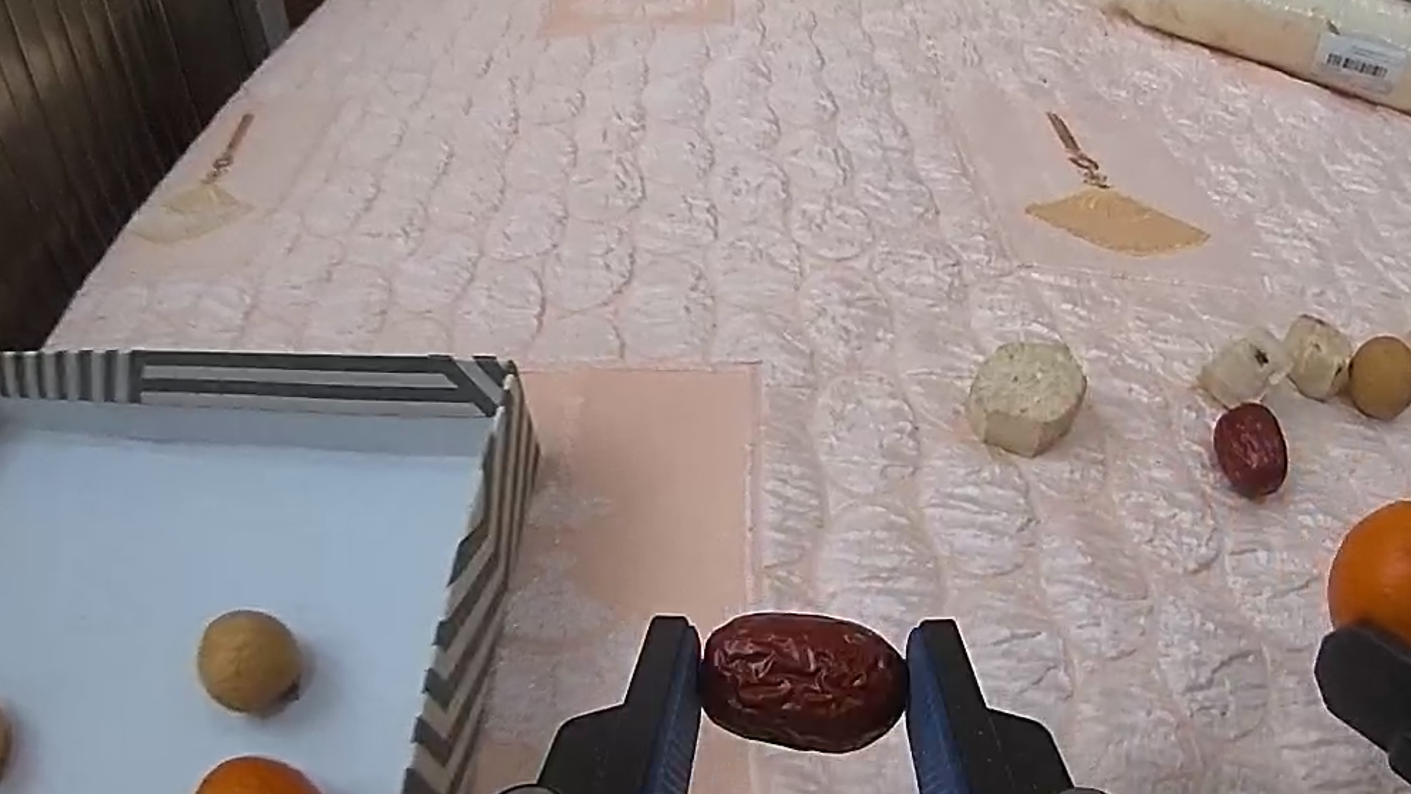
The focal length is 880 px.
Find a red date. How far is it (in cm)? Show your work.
Location: (805, 682)
Edge pixels: (793, 747), (813, 614)
Apparent size = sqrt((813 - 793)^2 + (747 - 614)^2) = 134 px
Physical size: about 1.9 cm
Distance = focal length * physical size / apparent size = 880 * 1.9 / 134 = 12.5 cm
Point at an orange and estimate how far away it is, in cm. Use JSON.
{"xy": [1406, 574], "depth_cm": 12.1}
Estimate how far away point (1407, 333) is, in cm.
27.5
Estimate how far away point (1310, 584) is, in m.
0.209
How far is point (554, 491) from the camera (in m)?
0.219
